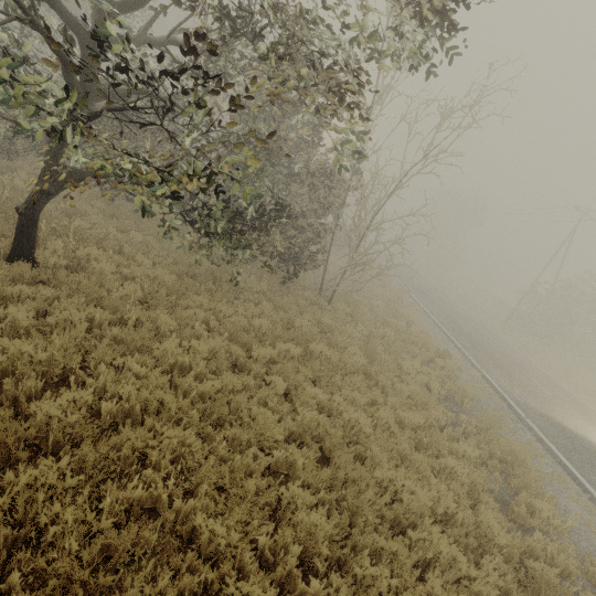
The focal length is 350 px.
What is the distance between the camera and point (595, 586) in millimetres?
5913

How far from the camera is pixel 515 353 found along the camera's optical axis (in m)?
21.3

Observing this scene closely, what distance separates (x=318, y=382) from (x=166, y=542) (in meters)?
5.07

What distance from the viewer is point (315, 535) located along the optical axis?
4.35 m

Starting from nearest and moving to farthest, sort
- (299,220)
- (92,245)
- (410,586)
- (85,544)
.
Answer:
1. (85,544)
2. (410,586)
3. (92,245)
4. (299,220)

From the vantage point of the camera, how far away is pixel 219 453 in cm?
518

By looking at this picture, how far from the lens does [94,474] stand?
12.6ft

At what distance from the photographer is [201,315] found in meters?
8.23

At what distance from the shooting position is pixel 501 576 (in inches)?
211

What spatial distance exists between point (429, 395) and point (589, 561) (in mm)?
4621

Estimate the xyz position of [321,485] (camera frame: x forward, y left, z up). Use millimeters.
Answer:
(5289, -362, -2765)

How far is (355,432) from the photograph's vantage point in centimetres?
725

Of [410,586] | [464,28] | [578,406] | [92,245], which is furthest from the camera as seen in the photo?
[578,406]

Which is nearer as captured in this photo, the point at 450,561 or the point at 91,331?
the point at 450,561

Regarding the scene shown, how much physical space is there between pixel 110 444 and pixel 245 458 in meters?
1.72

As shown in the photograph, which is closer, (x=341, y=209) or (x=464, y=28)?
(x=464, y=28)

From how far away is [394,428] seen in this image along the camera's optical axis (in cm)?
730

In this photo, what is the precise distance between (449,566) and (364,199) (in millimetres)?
11043

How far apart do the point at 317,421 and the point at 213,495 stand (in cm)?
238

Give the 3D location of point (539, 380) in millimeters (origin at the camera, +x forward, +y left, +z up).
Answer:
(17141, -11943, -4060)

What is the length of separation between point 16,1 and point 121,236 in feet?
20.8

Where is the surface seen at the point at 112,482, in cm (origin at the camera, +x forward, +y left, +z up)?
(412, 209, -208)

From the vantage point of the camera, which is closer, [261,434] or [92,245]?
[261,434]
